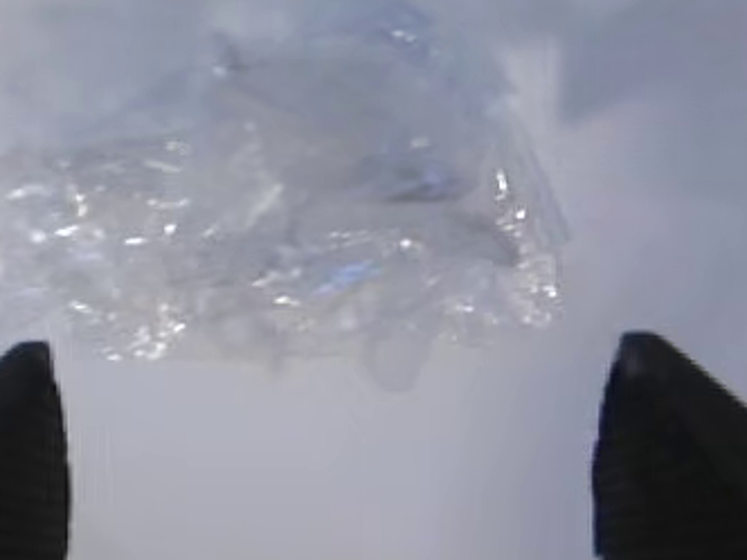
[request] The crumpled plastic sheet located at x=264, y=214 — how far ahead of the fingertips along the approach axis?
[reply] It's 6.0 cm.
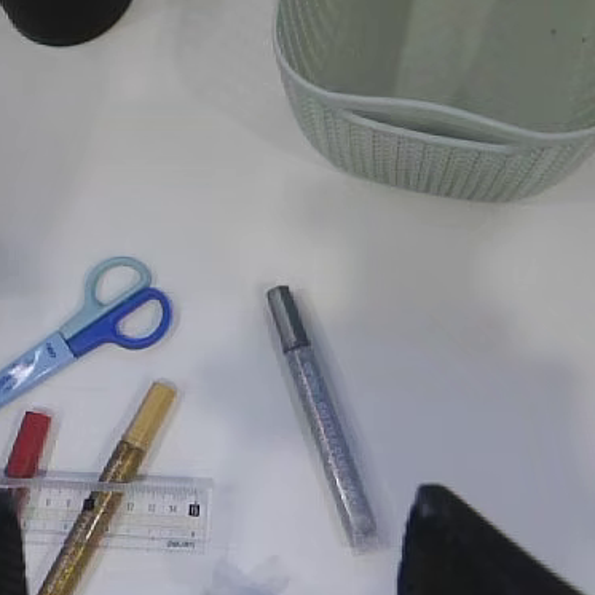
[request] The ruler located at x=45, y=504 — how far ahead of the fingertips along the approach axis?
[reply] It's 21.1 cm.
